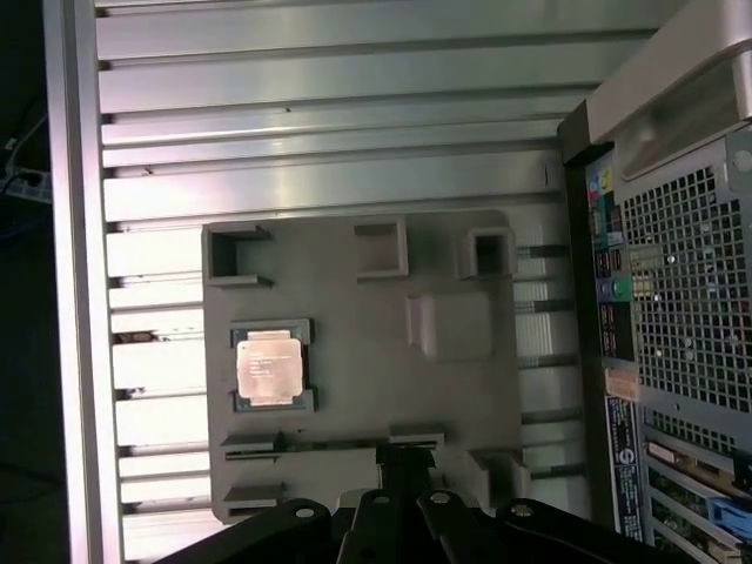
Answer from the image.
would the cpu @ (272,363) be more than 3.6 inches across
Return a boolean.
false
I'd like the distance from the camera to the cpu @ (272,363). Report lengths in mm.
about 309 millimetres
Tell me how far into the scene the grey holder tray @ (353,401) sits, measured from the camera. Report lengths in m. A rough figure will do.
about 0.32 metres
